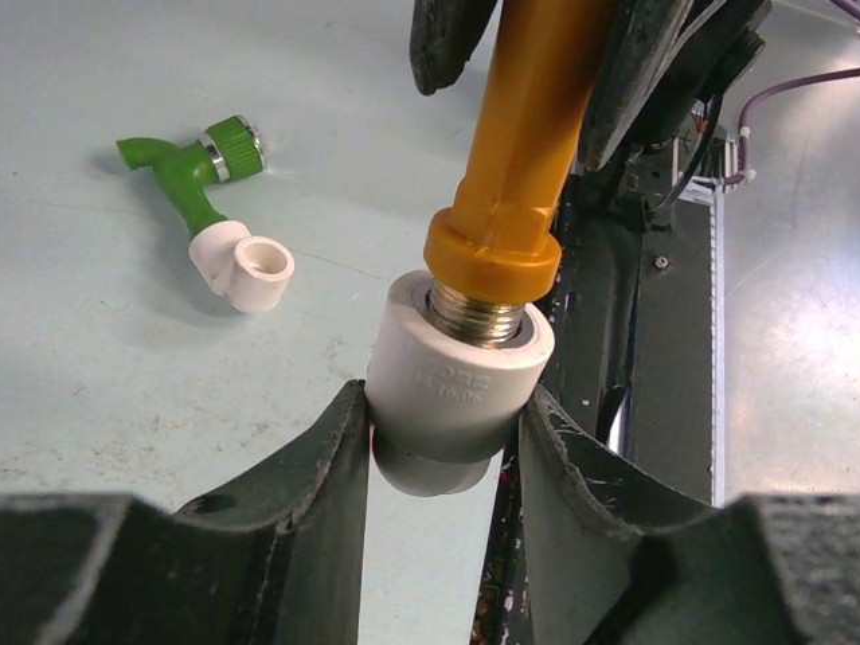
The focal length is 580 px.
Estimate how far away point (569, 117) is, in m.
0.094
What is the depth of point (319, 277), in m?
0.377
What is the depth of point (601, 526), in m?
0.062
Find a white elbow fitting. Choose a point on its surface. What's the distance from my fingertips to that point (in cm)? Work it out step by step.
Where the fingertips would meet: at (450, 392), depth ≈ 14.9 cm
White elbow fitting: at (243, 261), depth ≈ 31.4 cm
Forward = object depth − fingertip depth = 31.4 − 14.9 = 16.5 cm
Right of the fingertips ≈ -11.5 cm
Down from the fingertips ≈ -5.2 cm
Straight-line distance = √(forward² + right² + down²) = √(16.5² + (-11.5)² + (-5.2)²) = 20.8 cm
